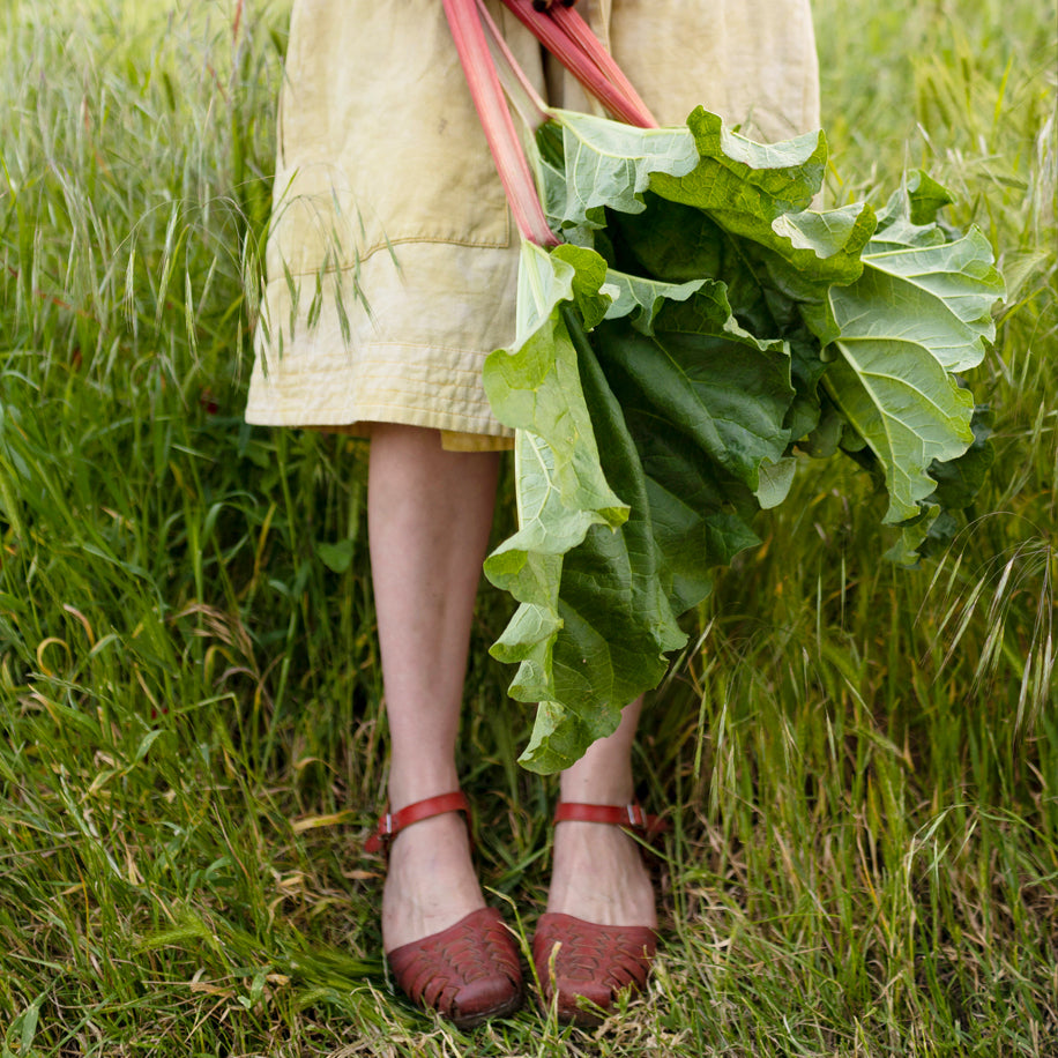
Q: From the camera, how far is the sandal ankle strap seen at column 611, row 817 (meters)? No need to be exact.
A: 1.20m
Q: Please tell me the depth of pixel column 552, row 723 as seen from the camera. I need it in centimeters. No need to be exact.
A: 93cm
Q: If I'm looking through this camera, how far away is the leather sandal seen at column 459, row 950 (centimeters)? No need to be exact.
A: 113cm
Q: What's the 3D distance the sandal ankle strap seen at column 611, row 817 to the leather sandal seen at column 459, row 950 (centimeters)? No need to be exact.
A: 15cm
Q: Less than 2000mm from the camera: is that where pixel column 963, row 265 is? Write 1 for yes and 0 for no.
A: 1
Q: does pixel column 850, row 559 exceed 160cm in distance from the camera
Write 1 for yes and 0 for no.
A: 0
